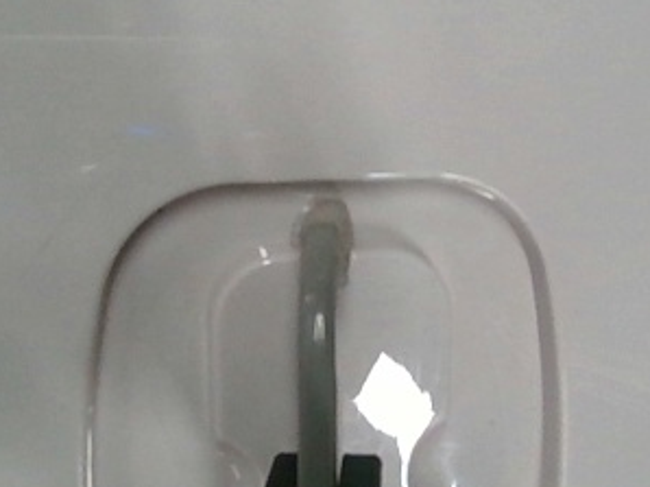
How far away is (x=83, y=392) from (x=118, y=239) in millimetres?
31

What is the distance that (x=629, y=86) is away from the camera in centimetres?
16.5

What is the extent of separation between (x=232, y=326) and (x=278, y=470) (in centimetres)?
2.9

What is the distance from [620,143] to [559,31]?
26mm

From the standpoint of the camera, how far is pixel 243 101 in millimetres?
157

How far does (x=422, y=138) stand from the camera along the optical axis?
16.2cm

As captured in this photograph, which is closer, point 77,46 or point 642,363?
point 77,46

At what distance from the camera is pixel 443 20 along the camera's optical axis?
0.158m

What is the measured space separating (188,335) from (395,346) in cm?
4.1

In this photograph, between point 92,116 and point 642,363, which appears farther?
point 642,363

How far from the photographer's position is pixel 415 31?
15.8cm

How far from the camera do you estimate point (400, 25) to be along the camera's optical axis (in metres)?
0.157

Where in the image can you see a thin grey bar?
[321,339]

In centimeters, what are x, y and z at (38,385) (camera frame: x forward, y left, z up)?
(16.3, 5.4, -2.7)

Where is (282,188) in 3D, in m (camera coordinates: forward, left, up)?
(0.162, 0.008, 0.010)

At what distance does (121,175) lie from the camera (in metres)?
0.157

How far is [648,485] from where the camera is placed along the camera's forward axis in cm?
18.1
